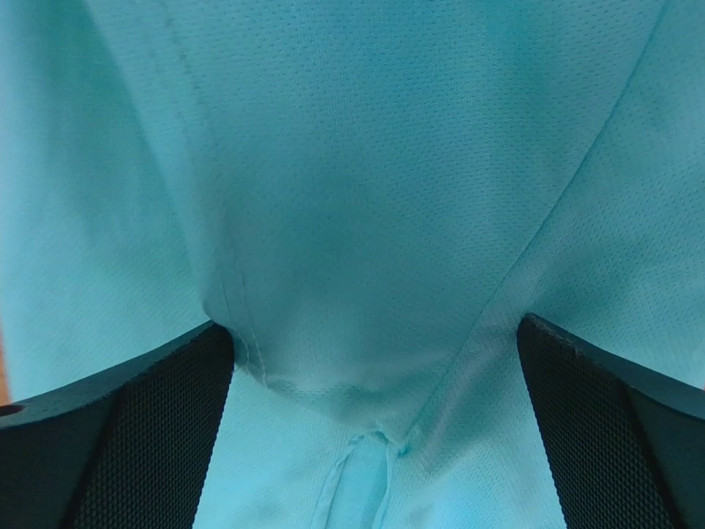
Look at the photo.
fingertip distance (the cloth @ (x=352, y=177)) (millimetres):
45
